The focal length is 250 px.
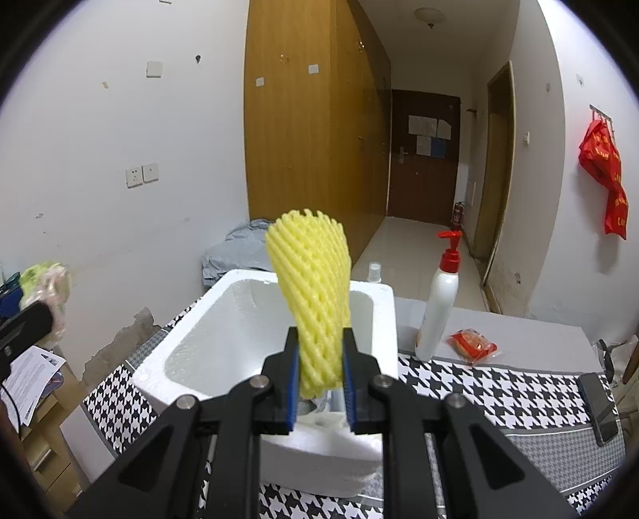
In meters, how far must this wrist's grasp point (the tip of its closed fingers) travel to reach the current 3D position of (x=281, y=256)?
0.051

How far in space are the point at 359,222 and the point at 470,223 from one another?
163.7 centimetres

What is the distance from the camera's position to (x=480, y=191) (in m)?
2.239

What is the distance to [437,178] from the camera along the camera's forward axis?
3.175 meters

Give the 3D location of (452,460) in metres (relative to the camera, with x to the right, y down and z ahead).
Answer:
(0.037, 0.053, 0.046)

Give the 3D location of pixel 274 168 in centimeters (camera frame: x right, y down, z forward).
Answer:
(-28.1, -63.9, 139.9)

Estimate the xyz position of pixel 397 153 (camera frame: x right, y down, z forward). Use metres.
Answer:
(1.174, -1.777, 3.255)

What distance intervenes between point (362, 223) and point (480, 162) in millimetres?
1730

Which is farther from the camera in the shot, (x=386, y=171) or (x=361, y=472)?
(x=386, y=171)

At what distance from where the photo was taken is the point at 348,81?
4.139ft

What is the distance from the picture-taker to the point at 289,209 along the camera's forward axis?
149.6 cm

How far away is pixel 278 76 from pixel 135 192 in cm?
102.7

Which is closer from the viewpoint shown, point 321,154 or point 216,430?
point 216,430

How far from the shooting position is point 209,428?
0.061 meters

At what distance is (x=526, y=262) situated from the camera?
1095 millimetres

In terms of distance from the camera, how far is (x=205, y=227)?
4.178 feet

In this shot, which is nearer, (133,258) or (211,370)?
(211,370)

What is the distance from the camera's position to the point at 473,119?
7.872ft

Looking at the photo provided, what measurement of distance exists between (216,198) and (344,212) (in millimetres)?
862

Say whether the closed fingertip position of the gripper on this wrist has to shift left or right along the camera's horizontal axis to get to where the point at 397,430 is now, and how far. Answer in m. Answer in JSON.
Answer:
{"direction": "right", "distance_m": 0.020}

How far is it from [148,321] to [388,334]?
4.019 ft

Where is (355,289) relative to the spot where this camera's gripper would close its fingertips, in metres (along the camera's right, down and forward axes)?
(0.033, -0.020, 0.106)

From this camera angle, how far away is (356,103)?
149.2 centimetres

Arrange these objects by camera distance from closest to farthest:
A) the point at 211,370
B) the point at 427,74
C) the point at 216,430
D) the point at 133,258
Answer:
the point at 216,430, the point at 211,370, the point at 133,258, the point at 427,74

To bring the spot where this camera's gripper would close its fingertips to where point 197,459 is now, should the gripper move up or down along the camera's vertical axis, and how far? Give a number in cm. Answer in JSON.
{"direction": "down", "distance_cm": 1.8}

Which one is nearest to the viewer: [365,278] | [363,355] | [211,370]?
[363,355]

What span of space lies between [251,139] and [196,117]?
0.437m
